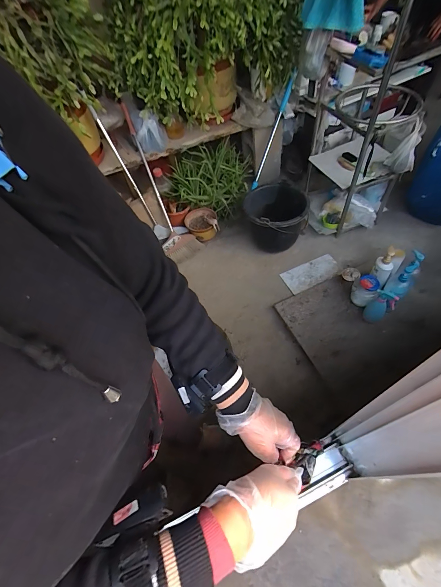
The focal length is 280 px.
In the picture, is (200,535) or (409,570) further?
(409,570)

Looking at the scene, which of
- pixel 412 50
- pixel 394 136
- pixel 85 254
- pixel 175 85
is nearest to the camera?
pixel 85 254

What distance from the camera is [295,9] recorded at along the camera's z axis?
3.733ft

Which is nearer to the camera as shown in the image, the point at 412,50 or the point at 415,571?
the point at 415,571

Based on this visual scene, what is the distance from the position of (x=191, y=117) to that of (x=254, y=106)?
0.36 m

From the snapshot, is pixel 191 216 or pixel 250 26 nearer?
pixel 250 26

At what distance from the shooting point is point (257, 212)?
149.5cm

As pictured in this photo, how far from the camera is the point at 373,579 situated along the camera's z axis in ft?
2.62

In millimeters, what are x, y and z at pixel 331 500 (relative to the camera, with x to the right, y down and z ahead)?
(400, 748, 931)

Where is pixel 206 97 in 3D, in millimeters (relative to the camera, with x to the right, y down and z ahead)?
(-56, -867, 1328)

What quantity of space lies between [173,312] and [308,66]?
4.167 ft

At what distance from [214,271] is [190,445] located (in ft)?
2.87

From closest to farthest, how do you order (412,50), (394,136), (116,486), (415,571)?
(116,486), (415,571), (394,136), (412,50)

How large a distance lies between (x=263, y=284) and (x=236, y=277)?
15.7cm

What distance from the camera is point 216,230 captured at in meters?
1.58

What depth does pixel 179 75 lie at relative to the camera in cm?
123.1

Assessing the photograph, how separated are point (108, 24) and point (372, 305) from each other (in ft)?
5.37

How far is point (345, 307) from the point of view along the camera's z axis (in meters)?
1.26

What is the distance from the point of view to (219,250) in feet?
5.42

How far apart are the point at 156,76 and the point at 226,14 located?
36.4 centimetres

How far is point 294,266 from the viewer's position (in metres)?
1.48

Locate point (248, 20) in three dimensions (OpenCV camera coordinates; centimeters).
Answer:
(10.8, -97.9, 108.3)

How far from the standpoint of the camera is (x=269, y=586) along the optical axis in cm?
83.7
